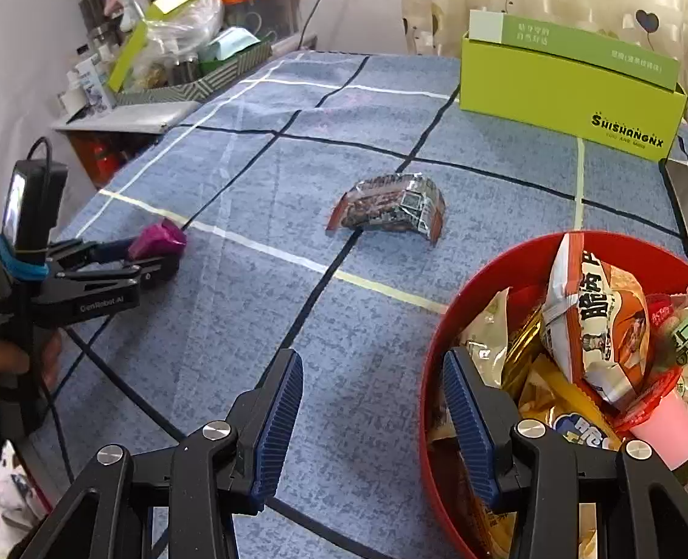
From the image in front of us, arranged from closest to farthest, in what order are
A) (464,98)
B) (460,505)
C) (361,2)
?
(460,505) → (464,98) → (361,2)

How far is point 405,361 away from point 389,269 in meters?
0.074

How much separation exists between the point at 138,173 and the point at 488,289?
17.50 inches

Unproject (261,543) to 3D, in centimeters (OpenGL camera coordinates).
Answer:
(-4.8, -14.5, -16.5)

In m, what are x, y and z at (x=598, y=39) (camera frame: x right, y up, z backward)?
(0.254, 0.242, -0.254)

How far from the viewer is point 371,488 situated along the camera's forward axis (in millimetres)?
180

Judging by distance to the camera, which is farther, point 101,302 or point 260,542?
point 101,302

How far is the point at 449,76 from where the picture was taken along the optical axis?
0.477m

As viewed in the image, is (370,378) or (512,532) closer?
(512,532)

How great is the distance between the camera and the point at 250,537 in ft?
0.550

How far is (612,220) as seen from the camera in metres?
0.263

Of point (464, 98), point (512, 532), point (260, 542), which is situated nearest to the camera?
point (512, 532)

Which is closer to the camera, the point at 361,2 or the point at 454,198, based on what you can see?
the point at 454,198

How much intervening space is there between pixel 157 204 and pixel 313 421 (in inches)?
11.77

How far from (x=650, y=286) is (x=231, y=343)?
0.969 ft

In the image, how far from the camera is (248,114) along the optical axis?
469 millimetres

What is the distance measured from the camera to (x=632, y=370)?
0.141 m

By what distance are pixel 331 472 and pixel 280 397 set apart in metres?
0.119

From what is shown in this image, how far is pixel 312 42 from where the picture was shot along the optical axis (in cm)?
80.8

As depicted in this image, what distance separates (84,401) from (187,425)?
106mm

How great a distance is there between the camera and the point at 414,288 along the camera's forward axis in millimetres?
257

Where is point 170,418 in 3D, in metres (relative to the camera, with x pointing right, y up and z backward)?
(-0.118, -0.094, -0.220)

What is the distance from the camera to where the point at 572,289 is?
0.488 feet
